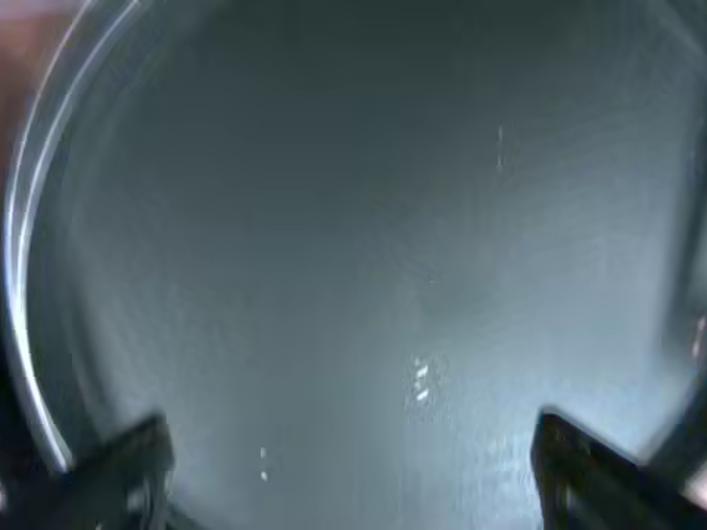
- For the log: distance between the surface at <635, 262> and the surface at <444, 352>?
- 10.7 cm
- Next: the surface at <634, 496> or the surface at <444, 352>, which is closer to the camera?
- The surface at <634, 496>
- Which sits closer to the camera, the surface at <635, 262> or the surface at <165, 174>, in this frame?
- The surface at <165, 174>
- Estimate the distance between the camera and the surface at <528, 417>.
- 25.0 cm
